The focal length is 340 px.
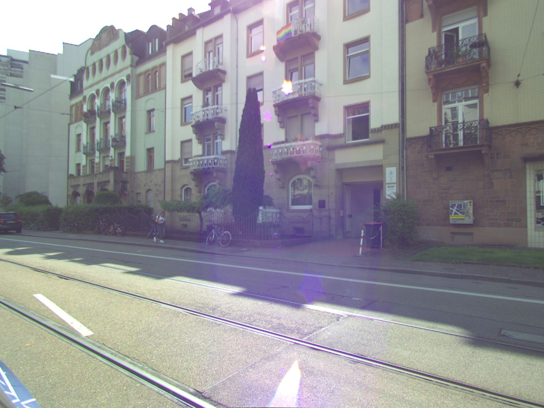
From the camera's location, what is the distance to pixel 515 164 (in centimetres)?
1420

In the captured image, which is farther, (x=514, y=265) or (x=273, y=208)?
(x=273, y=208)

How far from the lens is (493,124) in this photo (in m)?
14.7

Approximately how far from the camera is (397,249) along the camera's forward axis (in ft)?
45.4

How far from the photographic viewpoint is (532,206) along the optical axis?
13808 mm

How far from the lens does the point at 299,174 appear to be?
67.4ft

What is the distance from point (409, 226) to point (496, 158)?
14.8 ft

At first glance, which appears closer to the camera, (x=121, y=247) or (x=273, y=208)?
(x=121, y=247)

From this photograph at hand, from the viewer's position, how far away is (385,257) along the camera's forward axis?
39.0ft

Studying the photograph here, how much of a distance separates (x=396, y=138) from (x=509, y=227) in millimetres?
6180

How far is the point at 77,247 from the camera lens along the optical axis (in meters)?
16.3

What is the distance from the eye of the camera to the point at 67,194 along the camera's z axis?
41218mm

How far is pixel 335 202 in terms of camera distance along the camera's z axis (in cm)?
1895

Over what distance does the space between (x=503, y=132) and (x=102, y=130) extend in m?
35.1

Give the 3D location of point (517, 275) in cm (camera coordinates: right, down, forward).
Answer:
(621, 176, 860)

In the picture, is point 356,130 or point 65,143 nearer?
point 356,130

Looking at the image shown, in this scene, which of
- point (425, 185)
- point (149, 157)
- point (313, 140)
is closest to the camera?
point (425, 185)

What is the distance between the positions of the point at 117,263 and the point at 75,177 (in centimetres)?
2905

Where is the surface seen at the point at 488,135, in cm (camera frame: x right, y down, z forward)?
(937, -289, 1476)

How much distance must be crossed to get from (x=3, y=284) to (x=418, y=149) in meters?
16.4

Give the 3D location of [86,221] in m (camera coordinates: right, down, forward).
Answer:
(-13.55, 1.21, 24.69)

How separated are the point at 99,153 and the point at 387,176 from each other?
30472 mm

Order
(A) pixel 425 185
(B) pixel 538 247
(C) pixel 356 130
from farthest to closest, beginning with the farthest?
(C) pixel 356 130 > (A) pixel 425 185 > (B) pixel 538 247
